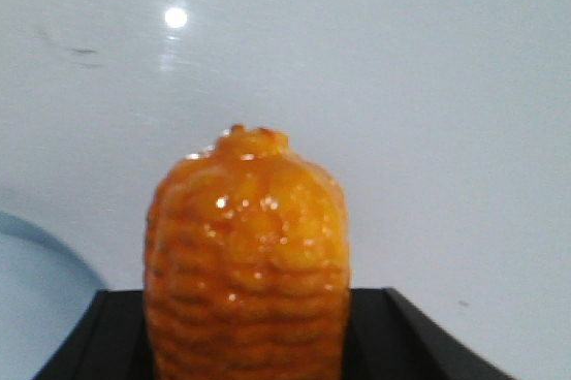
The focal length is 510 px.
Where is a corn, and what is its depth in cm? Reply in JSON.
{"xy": [248, 271], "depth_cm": 8.9}
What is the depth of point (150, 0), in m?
0.249
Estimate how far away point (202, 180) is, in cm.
9.4
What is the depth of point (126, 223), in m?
0.231
